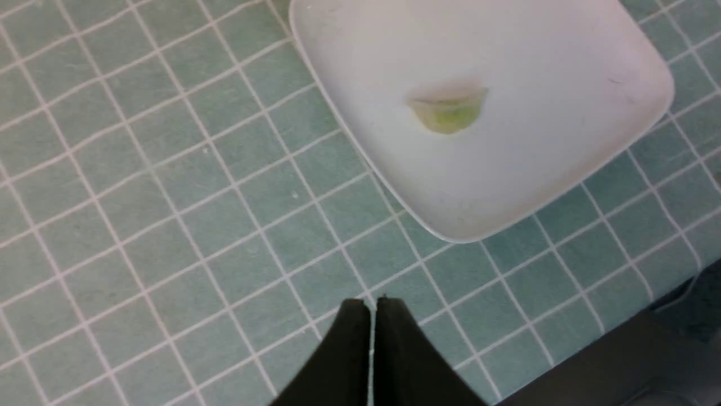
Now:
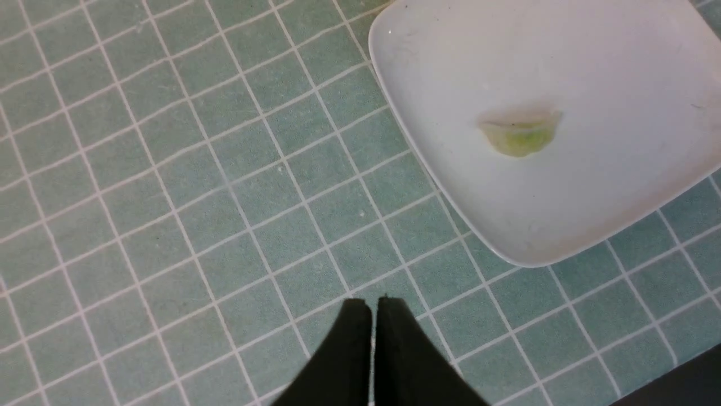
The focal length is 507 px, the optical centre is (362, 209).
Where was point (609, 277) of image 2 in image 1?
[538, 250]
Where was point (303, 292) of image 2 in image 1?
[236, 277]
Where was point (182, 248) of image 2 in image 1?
[105, 237]
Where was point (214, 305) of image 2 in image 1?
[144, 294]
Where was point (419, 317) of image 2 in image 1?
[355, 297]
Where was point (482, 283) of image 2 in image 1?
[418, 260]
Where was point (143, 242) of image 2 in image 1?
[61, 233]
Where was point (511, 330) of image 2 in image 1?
[447, 305]
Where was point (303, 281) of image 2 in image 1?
[236, 266]
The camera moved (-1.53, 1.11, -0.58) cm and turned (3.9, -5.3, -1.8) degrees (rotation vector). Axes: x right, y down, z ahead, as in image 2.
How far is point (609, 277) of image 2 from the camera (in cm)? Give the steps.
In image 1: (538, 250)
Lens distortion: small
Without the rotation = (538, 250) rotated by (-3.9, 5.3, 1.8) degrees = (592, 294)
Shift in x = 592 - 609 = -17 px
Pixels from centre = 592 - 362 = 230 px
Depth = (focal length * move right - pixels from centre * move ahead) / shift = (507 * (-1.53) - 230 * (-0.58)) / (-17) = (-775.71 - (-133.4)) / (-17) = -642.31 / (-17) = 37.8 cm
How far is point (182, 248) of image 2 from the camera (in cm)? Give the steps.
In image 1: (105, 237)
Lens distortion: small
Without the rotation = (105, 237) rotated by (-3.9, 5.3, 1.8) degrees = (159, 263)
Shift in x = 159 - 182 = -23 px
Pixels from centre = 159 - 362 = -203 px
Depth = (focal length * move right - pixels from centre * move ahead) / shift = (507 * (-1.53) - (-203) * (-0.58)) / (-23) = (-775.71 - 117.74) / (-23) = -893.45 / (-23) = 38.8 cm
